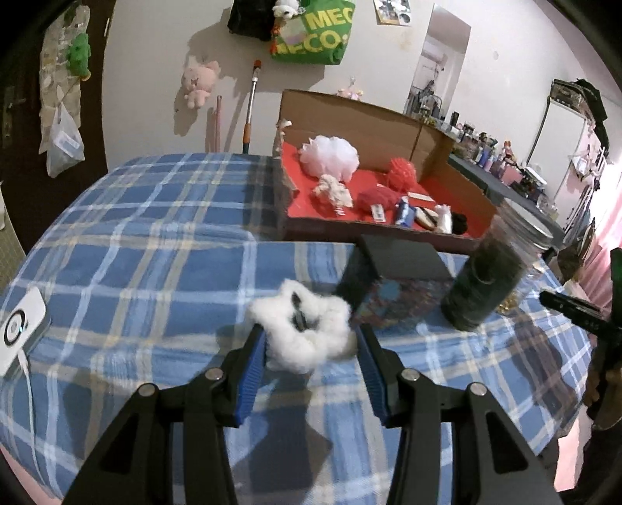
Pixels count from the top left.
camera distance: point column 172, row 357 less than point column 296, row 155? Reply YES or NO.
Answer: YES
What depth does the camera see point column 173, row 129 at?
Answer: 0.963 m
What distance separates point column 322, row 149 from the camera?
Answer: 0.328 m
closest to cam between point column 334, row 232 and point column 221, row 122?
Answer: point column 334, row 232
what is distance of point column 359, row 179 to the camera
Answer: 0.405 m
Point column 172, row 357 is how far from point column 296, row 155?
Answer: 0.351 m
